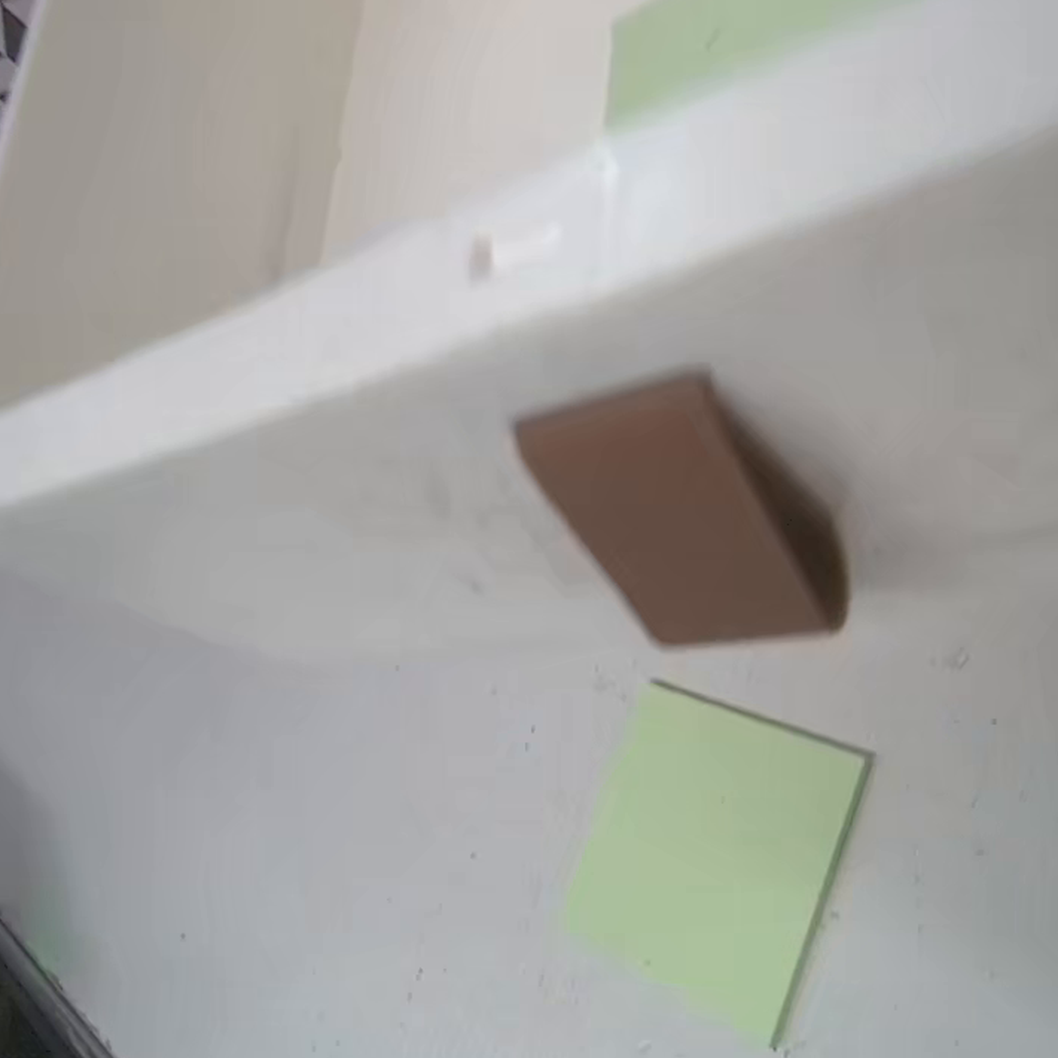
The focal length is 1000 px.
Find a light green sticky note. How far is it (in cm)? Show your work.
Position in the image: (722, 796)
Endpoints: (592, 824), (821, 901)
Span in pixels = sqrt((821 - 592)^2 + (901 - 824)^2) = 242 px
Physical span ≈ 6.8 cm
Distance = focal length * physical span / span in pixels = 1000 * 6.8 / 242 = 28.1 cm
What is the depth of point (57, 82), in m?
0.17
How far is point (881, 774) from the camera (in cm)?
26.2
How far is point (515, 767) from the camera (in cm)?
33.1
